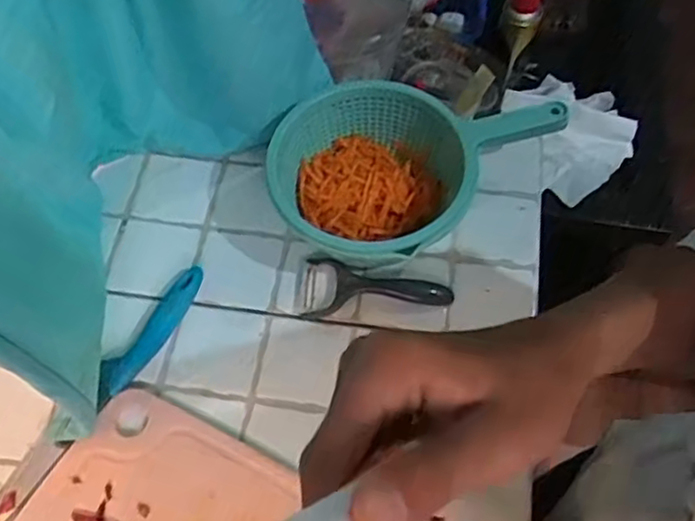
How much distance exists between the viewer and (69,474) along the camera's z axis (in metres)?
0.556

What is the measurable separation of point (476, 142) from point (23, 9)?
0.399 m

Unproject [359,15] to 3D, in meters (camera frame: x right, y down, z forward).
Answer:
(0.014, -0.293, 0.809)

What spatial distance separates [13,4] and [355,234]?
1.131 ft

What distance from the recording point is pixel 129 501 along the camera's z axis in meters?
0.543

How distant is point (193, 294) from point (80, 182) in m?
0.158

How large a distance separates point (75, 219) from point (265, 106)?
0.222 metres

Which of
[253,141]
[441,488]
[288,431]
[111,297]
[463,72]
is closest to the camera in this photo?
[441,488]

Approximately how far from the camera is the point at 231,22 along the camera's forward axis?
1.826ft

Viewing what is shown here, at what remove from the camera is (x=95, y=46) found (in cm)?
58.7

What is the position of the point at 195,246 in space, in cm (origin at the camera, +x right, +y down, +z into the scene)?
(-15.4, -1.4, 68.0)

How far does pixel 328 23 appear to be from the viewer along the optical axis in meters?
0.809

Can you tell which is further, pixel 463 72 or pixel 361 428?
pixel 463 72

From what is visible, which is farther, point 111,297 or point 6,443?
point 111,297

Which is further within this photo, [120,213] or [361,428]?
[120,213]

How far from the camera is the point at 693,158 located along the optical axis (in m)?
1.388

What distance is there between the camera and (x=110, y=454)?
56.4 centimetres

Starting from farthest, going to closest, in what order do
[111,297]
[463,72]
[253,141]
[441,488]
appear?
[463,72]
[253,141]
[111,297]
[441,488]

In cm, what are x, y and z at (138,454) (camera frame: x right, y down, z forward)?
(-17.7, 16.5, 56.3)

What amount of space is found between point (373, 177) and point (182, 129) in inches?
8.03

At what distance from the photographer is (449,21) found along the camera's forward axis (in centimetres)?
101.2

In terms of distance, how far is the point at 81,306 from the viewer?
0.540m

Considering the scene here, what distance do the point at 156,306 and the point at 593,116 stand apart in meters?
0.659
